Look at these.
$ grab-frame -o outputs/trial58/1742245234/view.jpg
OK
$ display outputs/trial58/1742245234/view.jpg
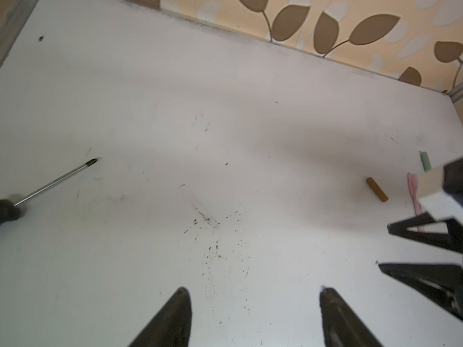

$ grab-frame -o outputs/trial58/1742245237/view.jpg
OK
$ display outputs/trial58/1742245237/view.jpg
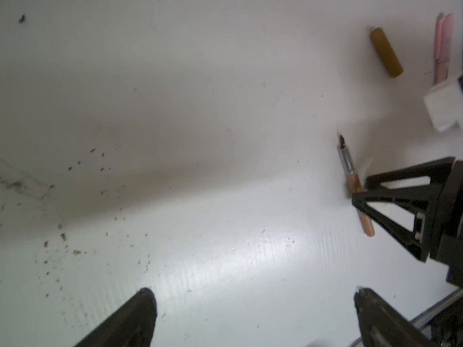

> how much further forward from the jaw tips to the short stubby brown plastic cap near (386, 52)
21.1 centimeters
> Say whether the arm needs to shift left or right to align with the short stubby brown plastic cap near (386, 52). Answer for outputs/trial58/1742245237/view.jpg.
right
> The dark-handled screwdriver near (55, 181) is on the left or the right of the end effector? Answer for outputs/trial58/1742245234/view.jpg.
left
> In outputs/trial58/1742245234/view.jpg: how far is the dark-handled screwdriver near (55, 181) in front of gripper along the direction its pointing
19.6 centimeters
